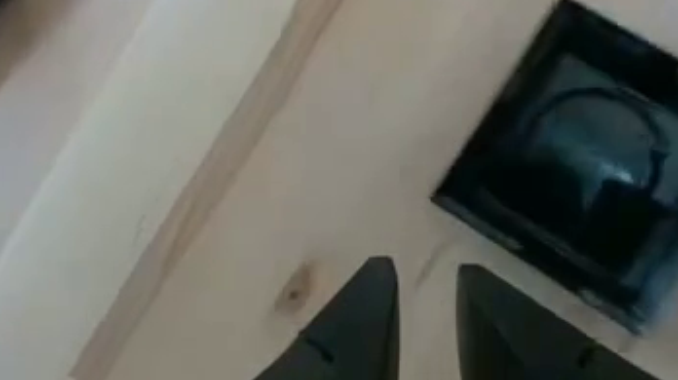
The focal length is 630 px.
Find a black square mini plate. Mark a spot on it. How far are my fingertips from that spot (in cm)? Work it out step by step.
Where the fingertips would meet: pixel (432, 289), depth ~ 11.0 cm
Black square mini plate: pixel (608, 160), depth ~ 16.4 cm
Ahead = object depth - fingertip depth = 16.4 - 11.0 = 5.4 cm
Right of the fingertips ~ 5.1 cm
Down from the fingertips ~ -2.4 cm
Total distance = sqrt(ahead**2 + right**2 + down**2) = sqrt(5.4**2 + 5.1**2 + (-2.4)**2) = 7.8 cm
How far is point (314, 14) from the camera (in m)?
0.191
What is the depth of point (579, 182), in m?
0.165
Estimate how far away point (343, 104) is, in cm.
18.7
